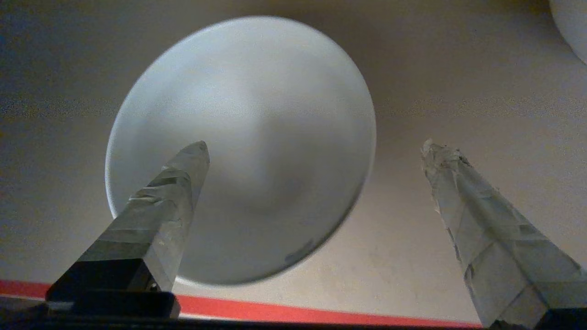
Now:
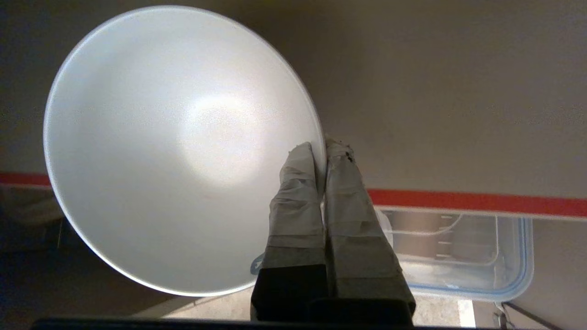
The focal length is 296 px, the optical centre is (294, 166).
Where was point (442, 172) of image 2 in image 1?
[458, 294]
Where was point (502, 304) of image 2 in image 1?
out of view
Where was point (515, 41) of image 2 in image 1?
[528, 138]
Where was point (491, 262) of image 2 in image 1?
out of view
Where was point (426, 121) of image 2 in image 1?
[436, 230]
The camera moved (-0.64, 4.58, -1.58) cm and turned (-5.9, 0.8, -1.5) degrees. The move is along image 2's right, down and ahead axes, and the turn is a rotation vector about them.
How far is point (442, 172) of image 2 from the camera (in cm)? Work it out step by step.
In image 1: (458, 294)
Lens distortion: small
With the camera's turn undone = (458, 294) rotated by (5.9, -0.8, 1.5) degrees = (444, 262)
Shift in y = 262 - 172 = 90 px
Pixels from centre = 262 - 166 = 96 px
Depth = (focal length * move down - pixels from centre * move ahead) / shift = (296 * 4.58 - 96 * (-1.58)) / 90 = (1355.68 - (-151.68)) / 90 = 1507.36 / 90 = 16.7 cm
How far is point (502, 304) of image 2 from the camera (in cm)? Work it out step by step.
In image 1: out of view, so can't triangulate
Depth by eye: about 41.3 cm
